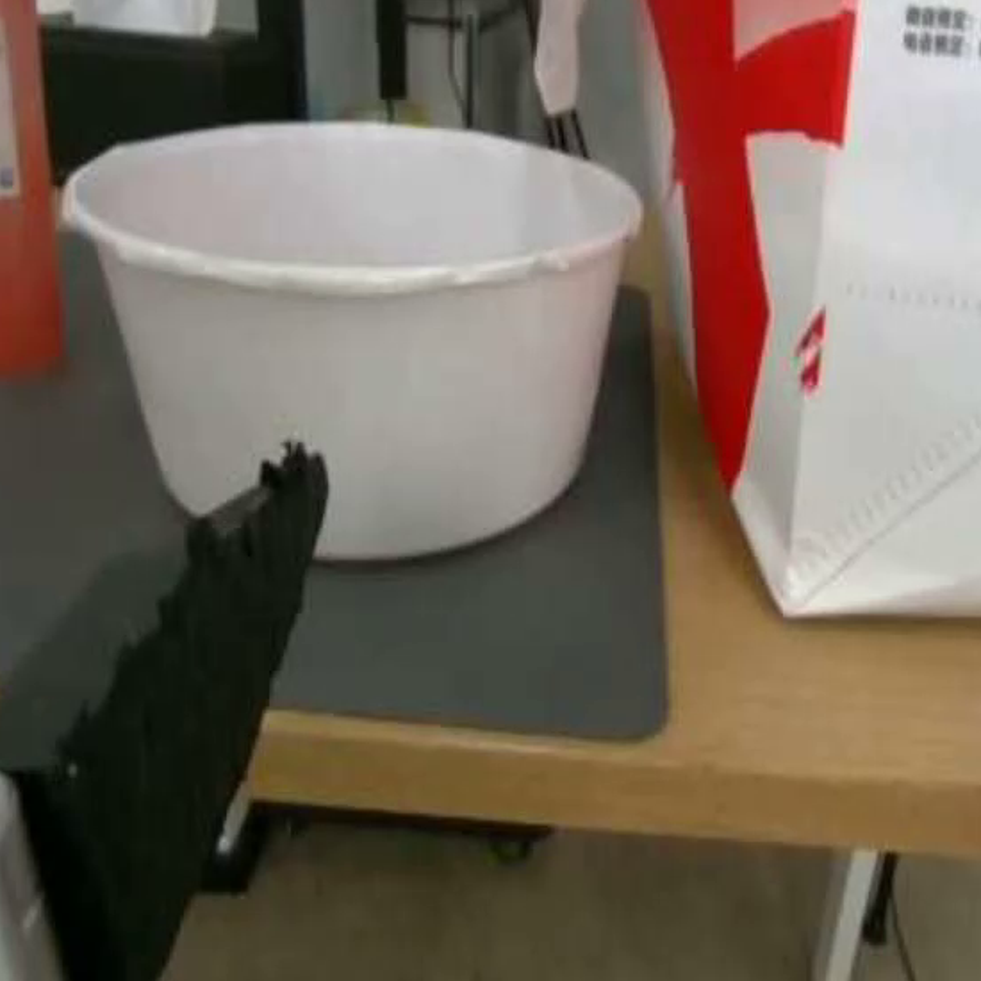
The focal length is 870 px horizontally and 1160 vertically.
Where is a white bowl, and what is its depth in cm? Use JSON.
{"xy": [382, 295], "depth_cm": 28.0}
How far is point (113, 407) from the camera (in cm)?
41.8
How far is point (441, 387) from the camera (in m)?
0.307
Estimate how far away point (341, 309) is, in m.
0.284
